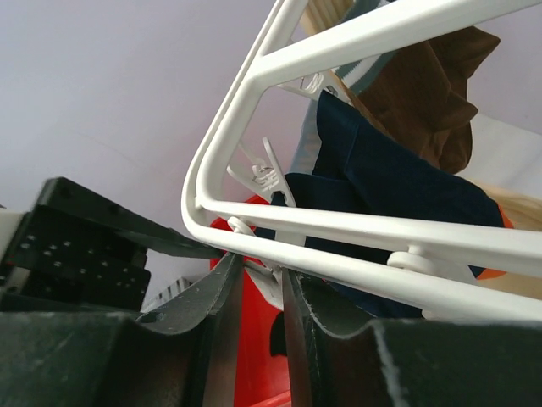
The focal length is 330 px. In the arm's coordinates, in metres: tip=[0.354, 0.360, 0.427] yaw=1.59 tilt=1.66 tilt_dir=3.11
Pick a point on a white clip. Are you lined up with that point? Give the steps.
White clip: at (269, 289)
Spot straight below the gripper: (262, 251)
Offset right in the image ≈ -0.006 m, ignoring height (the point only appears right of the landing spot because of the viewpoint)
Offset up in the image ≈ -0.008 m
Image right, in the arm's axes = (cos(yaw), sin(yaw)) = (cos(1.59), sin(1.59)) = (-0.019, 1.000)
Image up, in the arm's axes = (-sin(yaw), cos(yaw)) = (-1.000, -0.019)
Move = offset right · image right + offset up · image up = -0.006 · (-0.019, 1.000) + (-0.008) · (-1.000, -0.019) = (0.008, -0.006) m
Target = tip + move = (0.354, 0.360) + (0.008, -0.006) = (0.362, 0.354) m
Distance to move = √(0.008² + (-0.006)²) = 0.010 m
Lined up (within 0.02 m)? 0.010 < 0.02, so yes
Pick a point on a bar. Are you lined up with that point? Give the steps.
Bar: at (356, 222)
Spot straight below the gripper: (262, 251)
Offset right in the image ≈ 0.047 m
Offset up in the image ≈ -0.019 m, ignoring height (the point only appears above the landing spot because of the viewpoint)
Image right, in the arm's axes = (cos(yaw), sin(yaw)) = (cos(1.59), sin(1.59)) = (-0.019, 1.000)
Image up, in the arm's axes = (-sin(yaw), cos(yaw)) = (-1.000, -0.019)
Move = offset right · image right + offset up · image up = 0.047 · (-0.019, 1.000) + (-0.019) · (-1.000, -0.019) = (0.018, 0.047) m
Target = tip + move = (0.354, 0.360) + (0.018, 0.047) = (0.372, 0.407) m
Distance to move = √(0.018² + 0.047²) = 0.050 m
Lined up (within 0.02 m)? 0.050 ≥ 0.02, so no
